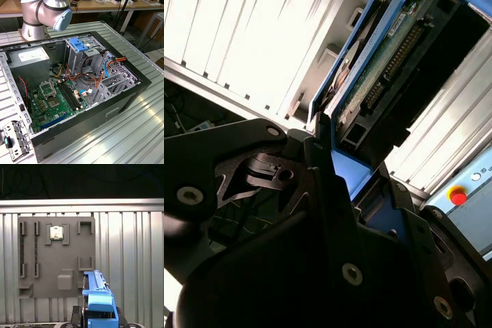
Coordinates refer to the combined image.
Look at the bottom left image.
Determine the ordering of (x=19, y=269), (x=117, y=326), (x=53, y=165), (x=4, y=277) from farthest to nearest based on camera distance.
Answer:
(x=53, y=165) → (x=4, y=277) → (x=19, y=269) → (x=117, y=326)

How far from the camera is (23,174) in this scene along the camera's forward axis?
1.323 metres

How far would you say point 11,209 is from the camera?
48.8 centimetres

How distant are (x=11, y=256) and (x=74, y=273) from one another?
178 mm

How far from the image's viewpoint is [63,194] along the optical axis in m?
1.330

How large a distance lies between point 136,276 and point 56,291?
0.738ft

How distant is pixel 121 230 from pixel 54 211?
19.2cm

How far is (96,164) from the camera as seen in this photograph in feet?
4.372

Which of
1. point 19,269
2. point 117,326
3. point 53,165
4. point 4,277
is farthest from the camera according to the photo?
point 53,165

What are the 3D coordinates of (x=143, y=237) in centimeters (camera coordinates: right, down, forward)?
(17.3, -2.4, 50.0)

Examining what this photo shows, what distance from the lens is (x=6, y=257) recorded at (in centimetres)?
49.0

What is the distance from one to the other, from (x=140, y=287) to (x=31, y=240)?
1.068ft

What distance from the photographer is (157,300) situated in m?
0.504

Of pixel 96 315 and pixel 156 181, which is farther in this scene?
pixel 156 181

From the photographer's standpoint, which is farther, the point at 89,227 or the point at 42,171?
the point at 42,171

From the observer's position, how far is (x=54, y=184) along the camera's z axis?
1327 mm

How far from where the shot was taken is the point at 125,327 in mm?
108

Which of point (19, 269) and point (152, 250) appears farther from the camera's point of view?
point (152, 250)

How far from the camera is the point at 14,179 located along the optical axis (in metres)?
1.324

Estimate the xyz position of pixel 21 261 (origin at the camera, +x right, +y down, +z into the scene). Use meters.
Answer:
(-0.156, 0.040, 0.466)

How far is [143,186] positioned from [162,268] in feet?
3.344

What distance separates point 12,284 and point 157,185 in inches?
50.60

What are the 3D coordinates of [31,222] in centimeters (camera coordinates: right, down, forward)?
(-13.4, -6.2, 47.8)
